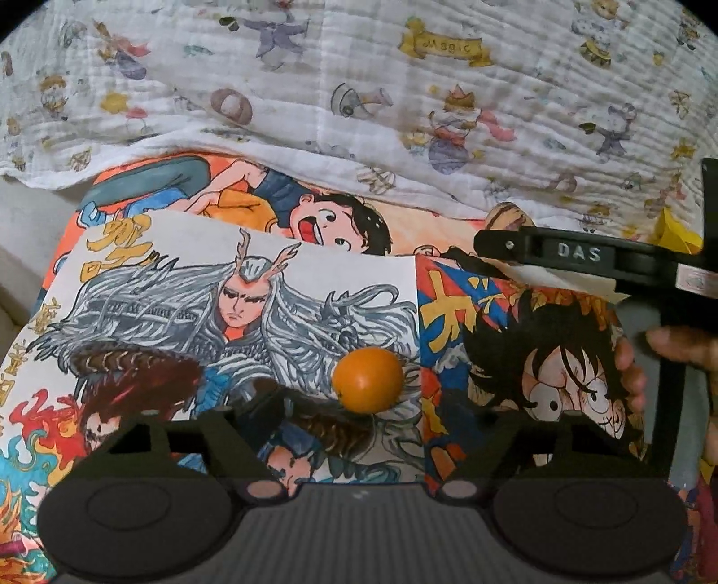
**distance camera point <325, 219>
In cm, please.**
~25.1 cm.

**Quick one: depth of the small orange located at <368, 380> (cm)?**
~15.3 cm.

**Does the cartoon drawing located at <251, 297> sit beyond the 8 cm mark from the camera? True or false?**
True.

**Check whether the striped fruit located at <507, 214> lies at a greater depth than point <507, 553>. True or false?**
True.

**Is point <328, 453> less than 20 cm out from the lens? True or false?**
True.

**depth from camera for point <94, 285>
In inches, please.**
~6.4 in.

